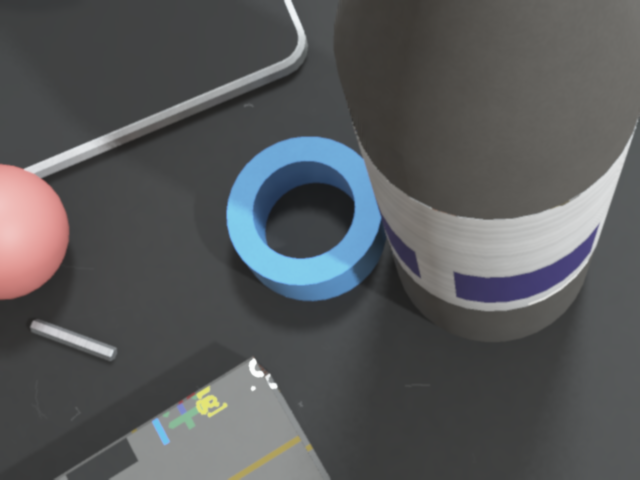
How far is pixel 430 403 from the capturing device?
1.007 feet

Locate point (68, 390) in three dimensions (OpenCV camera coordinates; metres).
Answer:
(-0.081, 0.048, 0.326)

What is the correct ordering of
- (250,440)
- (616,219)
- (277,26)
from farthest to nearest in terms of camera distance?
(277,26) > (616,219) > (250,440)

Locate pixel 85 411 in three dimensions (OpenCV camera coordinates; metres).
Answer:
(-0.074, 0.054, 0.323)

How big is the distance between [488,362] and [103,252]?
5.16 inches

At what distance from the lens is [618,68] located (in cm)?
17.0

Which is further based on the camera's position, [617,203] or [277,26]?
[277,26]

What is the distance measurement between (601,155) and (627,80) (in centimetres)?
1.8

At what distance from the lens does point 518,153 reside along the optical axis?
0.175 metres

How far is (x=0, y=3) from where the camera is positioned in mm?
366

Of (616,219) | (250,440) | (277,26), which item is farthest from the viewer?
(277,26)

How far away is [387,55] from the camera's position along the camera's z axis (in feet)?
0.556

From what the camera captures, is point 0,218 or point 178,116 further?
point 178,116

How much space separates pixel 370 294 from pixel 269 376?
0.133 feet

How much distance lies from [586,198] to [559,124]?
0.039 meters

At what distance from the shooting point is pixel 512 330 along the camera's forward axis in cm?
29.6

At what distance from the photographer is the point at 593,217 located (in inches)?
8.90

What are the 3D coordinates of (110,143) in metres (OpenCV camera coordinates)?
(-0.071, -0.033, 0.345)

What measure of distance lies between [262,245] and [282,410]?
0.168 ft

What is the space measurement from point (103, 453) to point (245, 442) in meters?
0.042

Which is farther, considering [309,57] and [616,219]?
[309,57]

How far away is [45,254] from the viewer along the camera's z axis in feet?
1.027

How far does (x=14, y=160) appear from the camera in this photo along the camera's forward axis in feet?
1.134
